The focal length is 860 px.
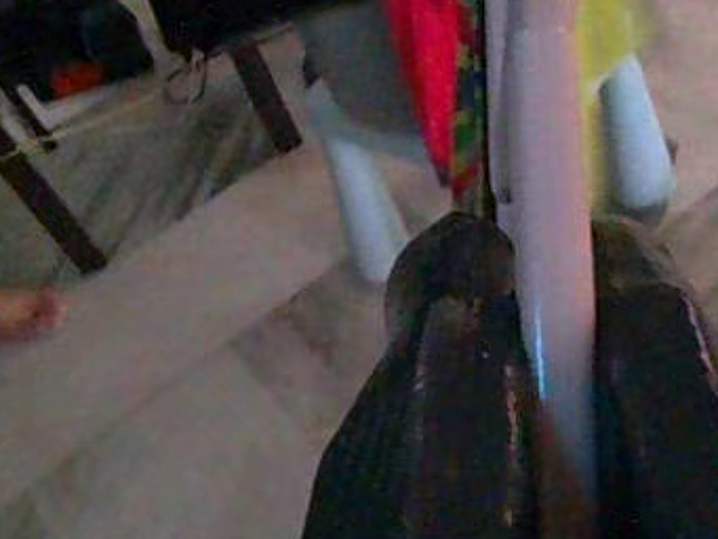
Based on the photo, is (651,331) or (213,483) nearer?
(651,331)

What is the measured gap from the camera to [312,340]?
110.1 cm

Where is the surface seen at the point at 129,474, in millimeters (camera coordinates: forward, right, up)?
(1060, -263, -237)

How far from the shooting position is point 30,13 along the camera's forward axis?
18.9cm

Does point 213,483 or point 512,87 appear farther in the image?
point 213,483

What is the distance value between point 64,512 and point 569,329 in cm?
108.3

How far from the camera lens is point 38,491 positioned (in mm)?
1092

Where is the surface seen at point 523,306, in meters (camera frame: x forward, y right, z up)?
(0.072, 0.014, -0.003)

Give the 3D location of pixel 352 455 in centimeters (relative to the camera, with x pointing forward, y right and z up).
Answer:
(6.4, 0.0, -1.3)

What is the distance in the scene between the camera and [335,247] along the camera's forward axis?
3.941 feet

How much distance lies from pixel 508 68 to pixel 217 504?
0.968 meters

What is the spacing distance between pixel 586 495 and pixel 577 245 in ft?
0.067

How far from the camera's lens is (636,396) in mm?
63

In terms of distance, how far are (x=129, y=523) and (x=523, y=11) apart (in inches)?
40.30

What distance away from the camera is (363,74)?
0.810m

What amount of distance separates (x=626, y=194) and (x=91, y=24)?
949mm

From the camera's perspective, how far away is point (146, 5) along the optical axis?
0.193 meters

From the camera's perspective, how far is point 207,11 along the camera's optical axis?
0.196 meters

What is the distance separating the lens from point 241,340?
114.3 cm

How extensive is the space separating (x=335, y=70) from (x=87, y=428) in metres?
0.581
